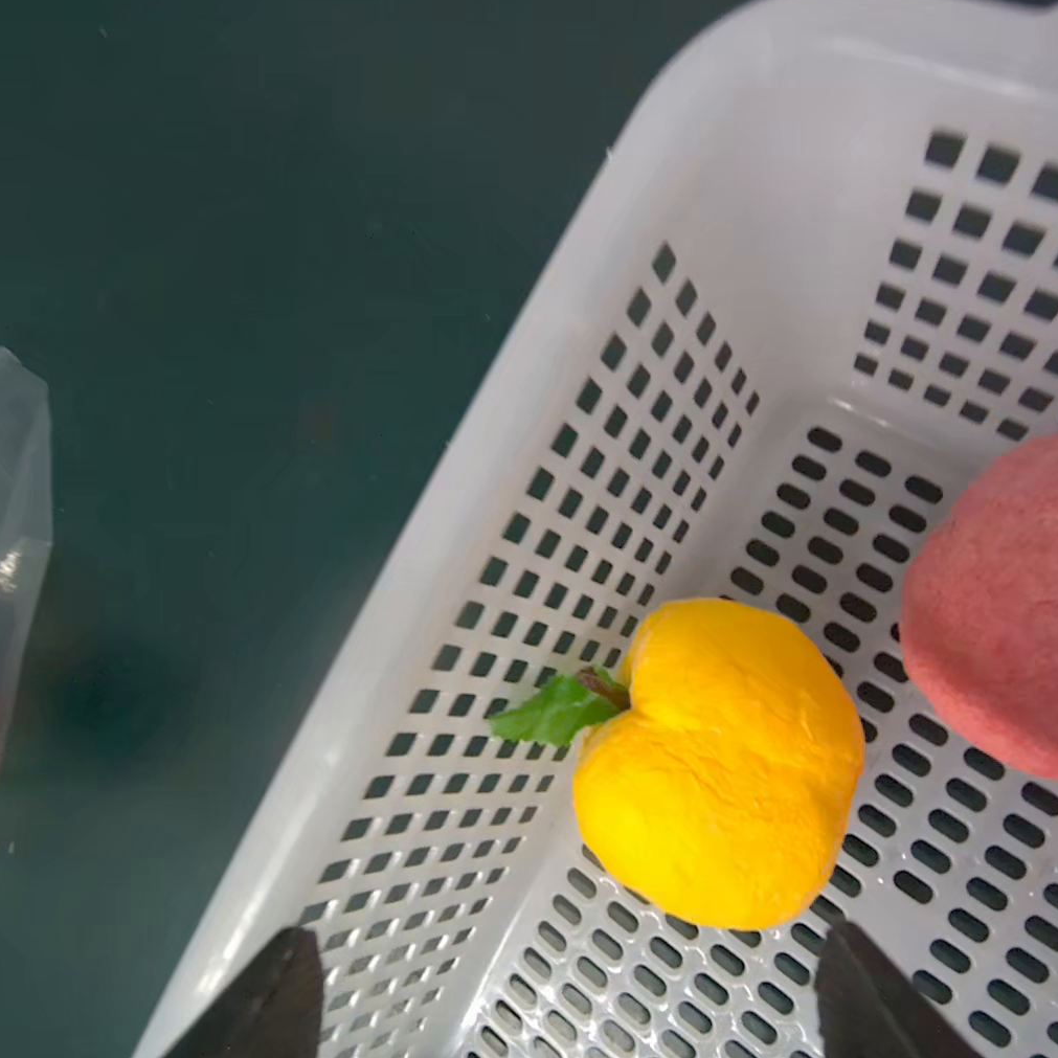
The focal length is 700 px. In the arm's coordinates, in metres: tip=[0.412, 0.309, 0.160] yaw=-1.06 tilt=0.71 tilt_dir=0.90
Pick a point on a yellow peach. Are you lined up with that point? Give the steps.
Yellow peach: pixel (720, 765)
Where the gripper would land if it went straight down: (643, 869)
Error right in the picture ≈ 0.018 m
Error up in the picture ≈ 0.022 m
Picture right, in the arm's axes = (cos(yaw), sin(yaw)) = (cos(-1.06), sin(-1.06)) = (0.489, -0.872)
Picture up, in the arm's axes = (-sin(yaw), cos(yaw)) = (0.872, 0.489)
Move = error right × picture right + error up × picture up = 0.018 × (0.489, -0.872) + 0.022 × (0.872, 0.489) = (0.028, -0.005) m
New position = tip + move = (0.412, 0.309) + (0.028, -0.005) = (0.440, 0.304) m
Distance to move = √(0.028² + (-0.005)²) = 0.028 m
Lined up (within 0.02 m)? 0.028 ≥ 0.02, so no
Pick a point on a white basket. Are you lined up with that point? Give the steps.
White basket: pixel (725, 83)
Where the gripper would land if it went straight down: (643, 869)
Error right in the picture ≈ 0.027 m
Error up in the picture ≈ 0.144 m
Picture right, in the arm's axes = (cos(yaw), sin(yaw)) = (cos(-1.06), sin(-1.06)) = (0.489, -0.872)
Picture up, in the arm's axes = (-sin(yaw), cos(yaw)) = (0.872, 0.489)
Move = error right × picture right + error up × picture up = 0.027 × (0.489, -0.872) + 0.144 × (0.872, 0.489) = (0.139, 0.047) m
New position = tip + move = (0.412, 0.309) + (0.139, 0.047) = (0.551, 0.356) m
Distance to move = √(0.139² + 0.047²) = 0.147 m
Lined up (within 0.02 m)? 0.147 ≥ 0.02, so no
